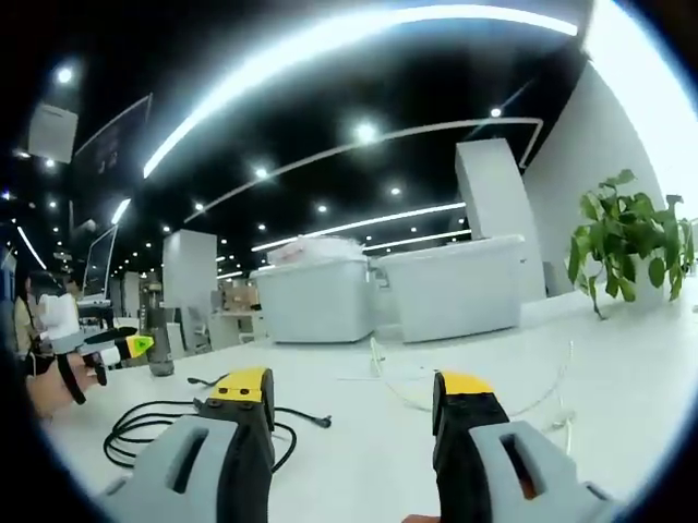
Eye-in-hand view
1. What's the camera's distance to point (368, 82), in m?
1.876 metres.
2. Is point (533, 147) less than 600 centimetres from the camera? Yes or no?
Yes.
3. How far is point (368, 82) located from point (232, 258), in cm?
510.7 centimetres.
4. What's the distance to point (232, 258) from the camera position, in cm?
529.5 centimetres.
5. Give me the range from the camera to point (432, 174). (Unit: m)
3.826 metres.
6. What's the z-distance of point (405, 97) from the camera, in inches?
82.5 inches.
